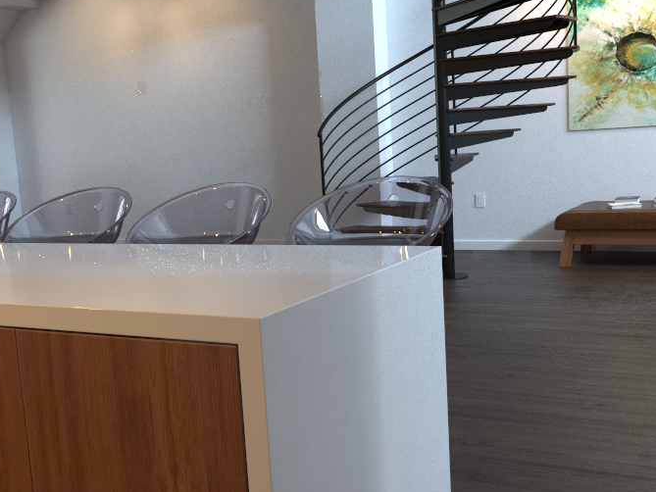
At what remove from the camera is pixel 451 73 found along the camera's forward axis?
21.8ft

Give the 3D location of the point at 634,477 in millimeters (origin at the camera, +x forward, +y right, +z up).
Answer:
(2866, 997, -755)

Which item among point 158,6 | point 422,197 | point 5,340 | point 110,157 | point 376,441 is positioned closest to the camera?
point 5,340

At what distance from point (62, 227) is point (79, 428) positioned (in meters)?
1.88

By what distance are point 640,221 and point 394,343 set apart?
5.20m

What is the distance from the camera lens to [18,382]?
1819 mm

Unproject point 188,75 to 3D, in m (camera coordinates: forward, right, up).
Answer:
(9.55, -1.53, 1.87)

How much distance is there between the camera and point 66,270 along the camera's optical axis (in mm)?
2237

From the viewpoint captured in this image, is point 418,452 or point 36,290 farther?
point 418,452

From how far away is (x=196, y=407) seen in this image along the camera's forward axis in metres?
1.60

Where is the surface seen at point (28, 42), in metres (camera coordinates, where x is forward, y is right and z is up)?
(10.57, -3.67, 2.50)

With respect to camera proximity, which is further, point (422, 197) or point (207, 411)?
point (422, 197)

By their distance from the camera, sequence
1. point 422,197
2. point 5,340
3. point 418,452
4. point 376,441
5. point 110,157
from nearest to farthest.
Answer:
point 5,340 < point 376,441 < point 418,452 < point 422,197 < point 110,157

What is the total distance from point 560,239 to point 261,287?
6.51m

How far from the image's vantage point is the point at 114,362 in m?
1.68

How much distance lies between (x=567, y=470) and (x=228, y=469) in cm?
171

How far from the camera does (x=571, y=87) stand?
770 centimetres

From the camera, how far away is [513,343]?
15.4 feet

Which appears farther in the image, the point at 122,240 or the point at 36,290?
the point at 122,240

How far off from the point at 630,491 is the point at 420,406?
1001 millimetres

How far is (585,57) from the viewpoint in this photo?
7.61m

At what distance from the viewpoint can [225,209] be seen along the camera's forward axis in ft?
10.4

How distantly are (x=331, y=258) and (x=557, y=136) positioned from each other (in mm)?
6069
